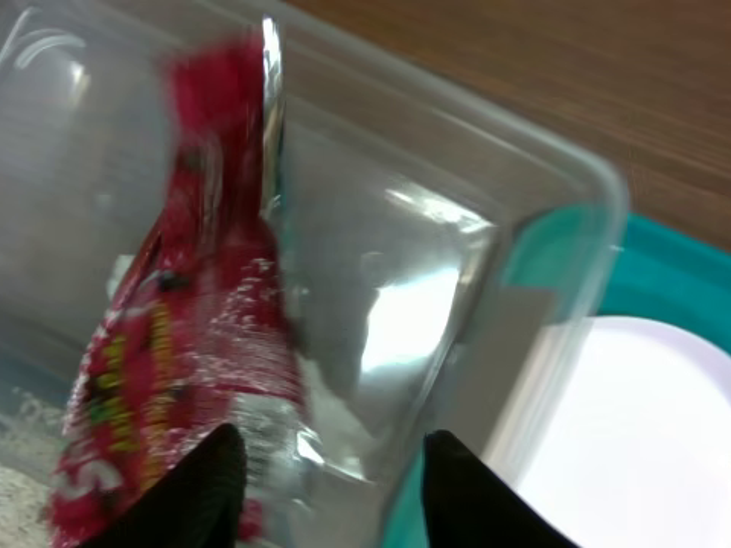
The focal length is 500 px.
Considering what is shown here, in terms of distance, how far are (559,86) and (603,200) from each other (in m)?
0.071

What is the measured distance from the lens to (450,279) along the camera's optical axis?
27.9 centimetres

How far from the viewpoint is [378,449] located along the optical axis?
0.273m

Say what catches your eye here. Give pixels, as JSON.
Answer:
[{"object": "clear tub", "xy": [459, 198]}, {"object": "crinkled red wrapper", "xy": [177, 335]}]

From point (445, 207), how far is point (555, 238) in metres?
0.063

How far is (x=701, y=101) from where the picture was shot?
0.975 feet

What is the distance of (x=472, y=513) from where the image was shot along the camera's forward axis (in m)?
0.066

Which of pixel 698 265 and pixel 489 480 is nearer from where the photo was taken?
pixel 489 480

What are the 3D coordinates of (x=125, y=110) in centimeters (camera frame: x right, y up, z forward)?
(-13.5, 9.2, 26.9)

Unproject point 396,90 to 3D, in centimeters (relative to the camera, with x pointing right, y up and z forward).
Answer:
(1.7, 10.2, 27.7)

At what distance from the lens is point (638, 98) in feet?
0.967

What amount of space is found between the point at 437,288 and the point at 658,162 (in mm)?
149

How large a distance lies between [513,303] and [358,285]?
8.6cm

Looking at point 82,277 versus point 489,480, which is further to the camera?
point 82,277

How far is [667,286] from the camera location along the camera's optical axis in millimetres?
288

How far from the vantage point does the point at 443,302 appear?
0.914ft

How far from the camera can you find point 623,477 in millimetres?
281

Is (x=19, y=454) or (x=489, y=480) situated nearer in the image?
(x=489, y=480)
